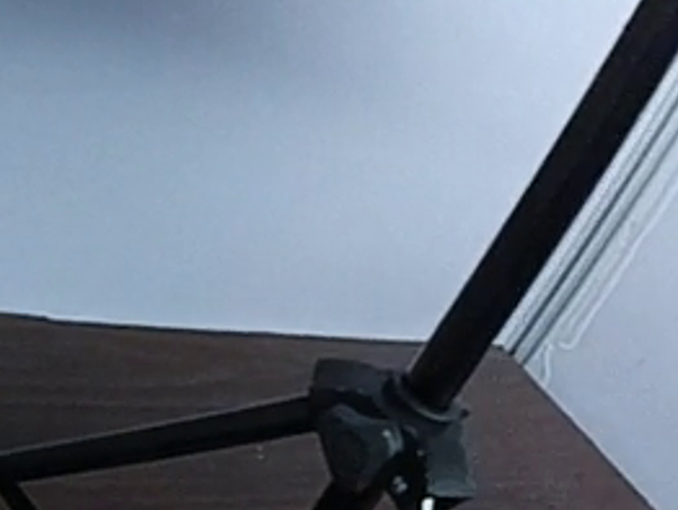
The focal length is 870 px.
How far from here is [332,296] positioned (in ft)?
2.676

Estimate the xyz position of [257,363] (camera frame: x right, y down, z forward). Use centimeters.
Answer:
(-6.9, 9.2, 73.4)

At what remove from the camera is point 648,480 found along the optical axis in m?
0.938

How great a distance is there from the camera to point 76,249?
623 mm

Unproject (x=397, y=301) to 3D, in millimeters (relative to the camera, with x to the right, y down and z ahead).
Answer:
(59, 47, 877)

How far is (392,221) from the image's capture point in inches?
31.64

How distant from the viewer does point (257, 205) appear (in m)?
0.702

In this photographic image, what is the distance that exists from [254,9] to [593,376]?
0.639 m

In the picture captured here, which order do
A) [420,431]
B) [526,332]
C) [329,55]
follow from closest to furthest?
[420,431]
[329,55]
[526,332]

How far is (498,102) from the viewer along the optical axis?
79.4 cm

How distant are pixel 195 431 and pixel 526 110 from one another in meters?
0.606

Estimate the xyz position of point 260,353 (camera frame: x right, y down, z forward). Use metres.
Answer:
(-0.069, 0.086, 0.752)

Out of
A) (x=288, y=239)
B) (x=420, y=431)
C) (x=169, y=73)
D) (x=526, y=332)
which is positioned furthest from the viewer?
(x=526, y=332)

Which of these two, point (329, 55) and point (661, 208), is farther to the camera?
point (661, 208)

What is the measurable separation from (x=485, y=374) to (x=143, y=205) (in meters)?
0.461

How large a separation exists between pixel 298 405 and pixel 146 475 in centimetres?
29.7

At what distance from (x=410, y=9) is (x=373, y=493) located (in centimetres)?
47.1

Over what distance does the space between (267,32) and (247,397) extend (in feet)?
0.927

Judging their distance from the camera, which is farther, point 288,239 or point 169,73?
point 288,239

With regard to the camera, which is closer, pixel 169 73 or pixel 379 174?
pixel 169 73

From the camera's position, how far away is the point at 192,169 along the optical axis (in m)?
0.645

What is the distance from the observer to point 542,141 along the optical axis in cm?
86.4

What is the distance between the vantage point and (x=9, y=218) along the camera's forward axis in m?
0.576
